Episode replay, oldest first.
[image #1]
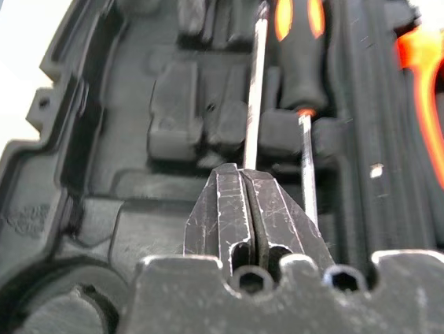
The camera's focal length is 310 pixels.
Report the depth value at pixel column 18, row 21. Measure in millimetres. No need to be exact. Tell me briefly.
About 192 millimetres.
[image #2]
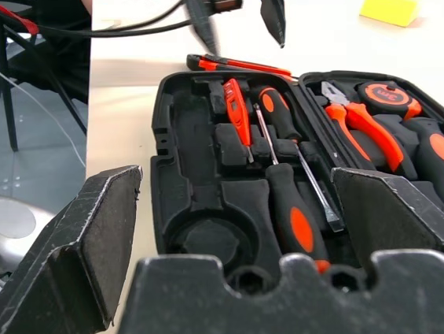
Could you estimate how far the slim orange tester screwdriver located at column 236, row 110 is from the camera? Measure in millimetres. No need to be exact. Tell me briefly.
Approximately 287 millimetres.
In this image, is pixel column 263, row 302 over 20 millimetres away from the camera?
Yep.
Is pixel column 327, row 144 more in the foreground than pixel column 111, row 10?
Yep.
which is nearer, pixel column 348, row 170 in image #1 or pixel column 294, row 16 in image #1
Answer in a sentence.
The closer one is pixel column 348, row 170 in image #1.
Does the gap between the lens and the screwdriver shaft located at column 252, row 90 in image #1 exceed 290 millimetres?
Nope.
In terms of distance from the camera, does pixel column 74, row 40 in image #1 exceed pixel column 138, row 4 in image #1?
Nope.
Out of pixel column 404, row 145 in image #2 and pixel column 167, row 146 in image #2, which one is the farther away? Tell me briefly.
Pixel column 404, row 145 in image #2.
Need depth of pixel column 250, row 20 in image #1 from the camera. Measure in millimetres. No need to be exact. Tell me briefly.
159 millimetres from the camera.
